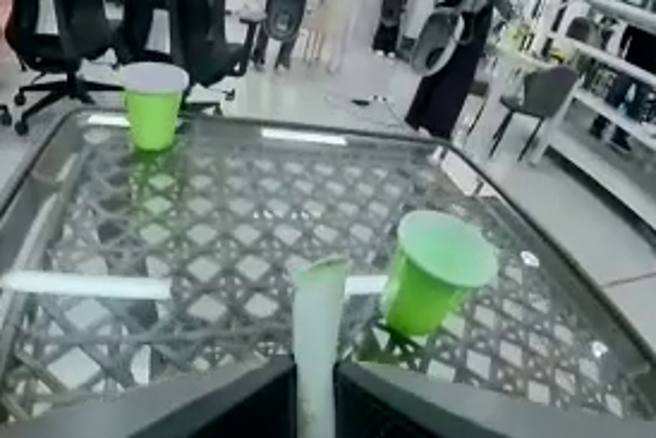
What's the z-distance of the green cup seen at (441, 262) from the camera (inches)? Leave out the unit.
9.0
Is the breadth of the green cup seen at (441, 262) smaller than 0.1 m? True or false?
true
